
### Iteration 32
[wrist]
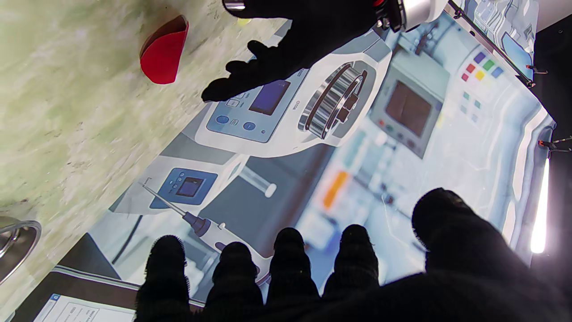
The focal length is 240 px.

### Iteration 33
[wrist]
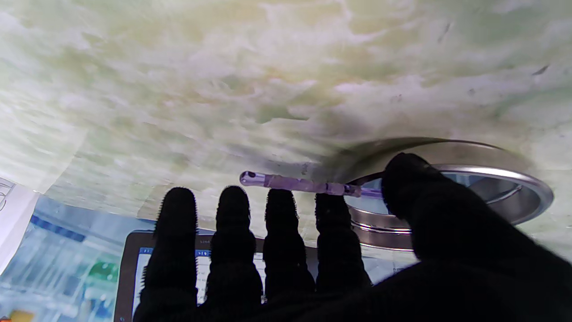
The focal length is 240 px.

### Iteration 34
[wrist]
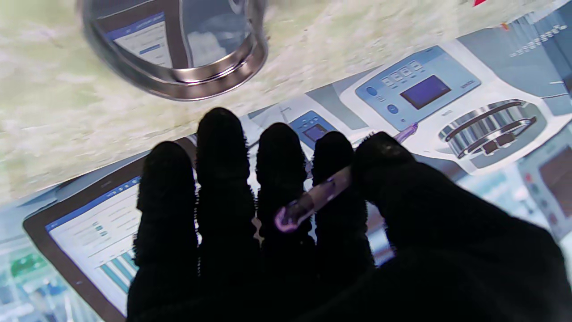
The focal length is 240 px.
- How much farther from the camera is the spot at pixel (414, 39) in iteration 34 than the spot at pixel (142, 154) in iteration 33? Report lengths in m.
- 0.298 m
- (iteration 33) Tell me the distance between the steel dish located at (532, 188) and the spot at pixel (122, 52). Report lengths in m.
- 0.205 m
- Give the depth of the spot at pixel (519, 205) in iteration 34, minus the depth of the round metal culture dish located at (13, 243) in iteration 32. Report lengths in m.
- 0.399 m
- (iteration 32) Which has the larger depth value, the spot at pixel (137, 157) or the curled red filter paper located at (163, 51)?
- The spot at pixel (137, 157)
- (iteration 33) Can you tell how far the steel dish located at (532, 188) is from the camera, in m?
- 0.119 m
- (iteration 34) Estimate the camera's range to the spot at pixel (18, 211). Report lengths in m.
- 0.482 m
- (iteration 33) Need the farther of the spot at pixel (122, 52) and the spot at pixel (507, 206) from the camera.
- The spot at pixel (507, 206)
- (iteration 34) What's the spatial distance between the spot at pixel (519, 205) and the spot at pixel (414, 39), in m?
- 0.528 m
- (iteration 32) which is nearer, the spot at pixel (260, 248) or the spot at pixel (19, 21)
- The spot at pixel (19, 21)
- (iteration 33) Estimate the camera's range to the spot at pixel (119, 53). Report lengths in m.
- 0.108 m
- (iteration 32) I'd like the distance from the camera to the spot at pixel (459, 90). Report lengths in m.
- 0.973 m
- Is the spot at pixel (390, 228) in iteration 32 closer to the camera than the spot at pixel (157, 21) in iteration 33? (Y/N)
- N
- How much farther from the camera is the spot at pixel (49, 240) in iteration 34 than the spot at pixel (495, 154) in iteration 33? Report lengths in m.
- 0.361 m
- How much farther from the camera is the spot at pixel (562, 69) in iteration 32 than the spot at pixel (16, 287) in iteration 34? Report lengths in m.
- 2.367 m
